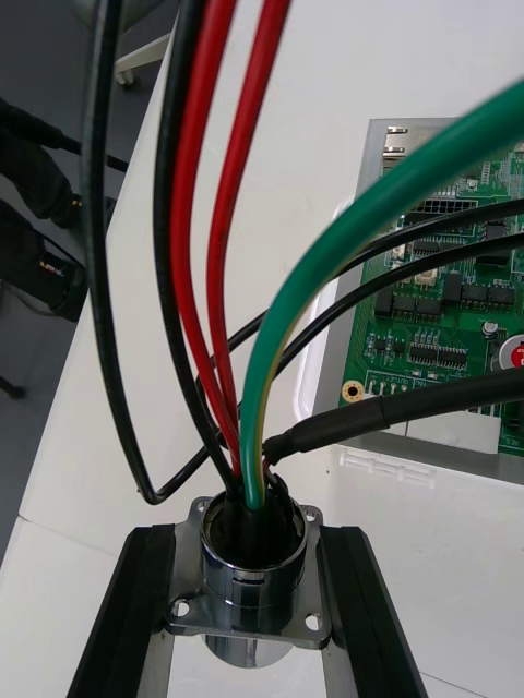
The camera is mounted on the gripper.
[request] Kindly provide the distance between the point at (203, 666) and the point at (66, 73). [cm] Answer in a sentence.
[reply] It's about 170.5 centimetres.
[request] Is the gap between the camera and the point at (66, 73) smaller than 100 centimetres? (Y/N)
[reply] N
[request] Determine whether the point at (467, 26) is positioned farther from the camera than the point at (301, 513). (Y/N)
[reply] Y
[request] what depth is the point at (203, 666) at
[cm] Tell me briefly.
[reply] Estimated at 29.9 centimetres.
